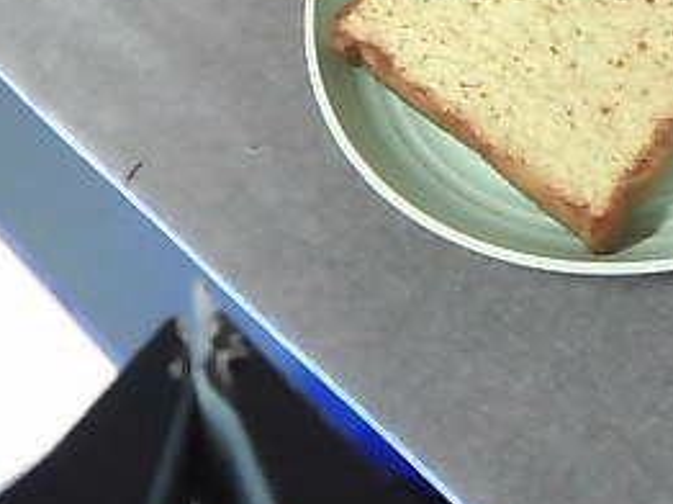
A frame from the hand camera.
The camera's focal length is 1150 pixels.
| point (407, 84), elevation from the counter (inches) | 1 |
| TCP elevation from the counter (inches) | 9 |
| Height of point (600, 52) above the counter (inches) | 1 |
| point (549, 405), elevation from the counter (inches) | 0 |
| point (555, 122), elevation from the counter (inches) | 1 |
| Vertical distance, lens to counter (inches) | 14 |
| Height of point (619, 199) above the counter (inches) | 1 |
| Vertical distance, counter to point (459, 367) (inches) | 0 |
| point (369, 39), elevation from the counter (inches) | 1 |
